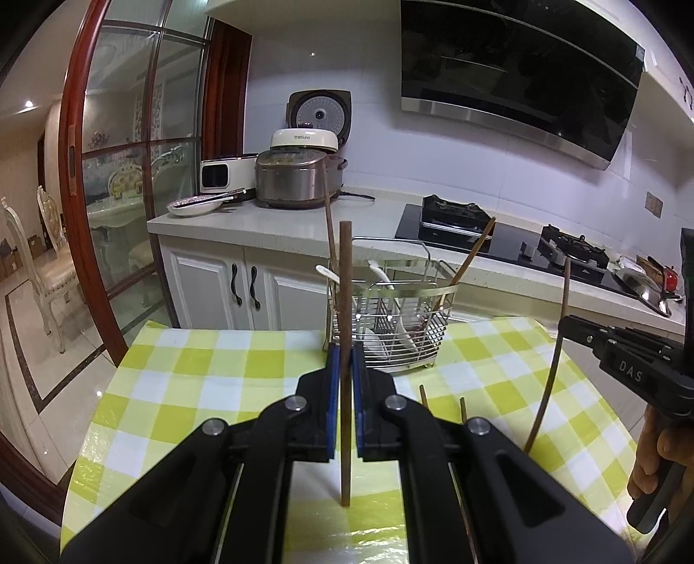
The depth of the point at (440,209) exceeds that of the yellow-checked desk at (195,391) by 37.8 centimetres.
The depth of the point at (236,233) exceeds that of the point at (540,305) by 11.2 centimetres.
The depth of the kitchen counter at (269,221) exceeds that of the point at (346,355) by 54.5 centimetres.
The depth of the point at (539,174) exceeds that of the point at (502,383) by 46.7 centimetres.
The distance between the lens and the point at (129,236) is 75.0 centimetres.
